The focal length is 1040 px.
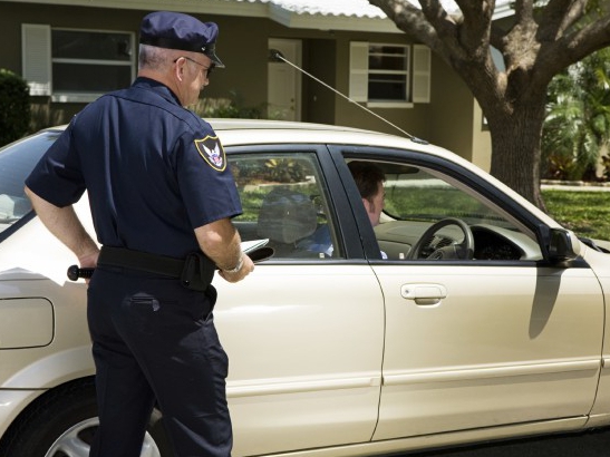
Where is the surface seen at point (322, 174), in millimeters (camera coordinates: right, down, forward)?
(69, -208, 4007)

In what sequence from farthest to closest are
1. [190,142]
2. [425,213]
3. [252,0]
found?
[252,0], [425,213], [190,142]

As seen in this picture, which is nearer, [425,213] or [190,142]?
[190,142]

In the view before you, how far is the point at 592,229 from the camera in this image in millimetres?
11854

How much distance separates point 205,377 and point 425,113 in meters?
16.9

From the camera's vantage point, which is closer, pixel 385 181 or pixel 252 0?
pixel 385 181

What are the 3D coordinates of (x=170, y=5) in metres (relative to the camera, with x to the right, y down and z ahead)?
(-2.05, -3.40, 15.85)

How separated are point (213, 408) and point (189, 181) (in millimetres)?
679

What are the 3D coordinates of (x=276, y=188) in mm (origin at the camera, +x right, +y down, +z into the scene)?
(-114, -156, 4098)

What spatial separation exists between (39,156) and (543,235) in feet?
6.78

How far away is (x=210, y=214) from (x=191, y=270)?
7.6 inches

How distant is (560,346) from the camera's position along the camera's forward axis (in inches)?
171

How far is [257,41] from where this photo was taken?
17.3 meters

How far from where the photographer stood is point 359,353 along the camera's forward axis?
3.86 metres

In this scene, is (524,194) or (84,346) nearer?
(84,346)

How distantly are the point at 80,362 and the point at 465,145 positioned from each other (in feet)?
51.9

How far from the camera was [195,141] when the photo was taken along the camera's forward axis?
9.56ft

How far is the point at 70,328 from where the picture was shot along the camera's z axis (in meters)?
3.42

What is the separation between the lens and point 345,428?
3.89 metres

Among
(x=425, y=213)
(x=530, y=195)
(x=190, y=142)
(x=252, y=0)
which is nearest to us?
(x=190, y=142)

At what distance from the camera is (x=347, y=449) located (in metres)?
3.94

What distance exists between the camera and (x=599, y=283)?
4437 millimetres

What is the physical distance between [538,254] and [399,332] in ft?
2.74
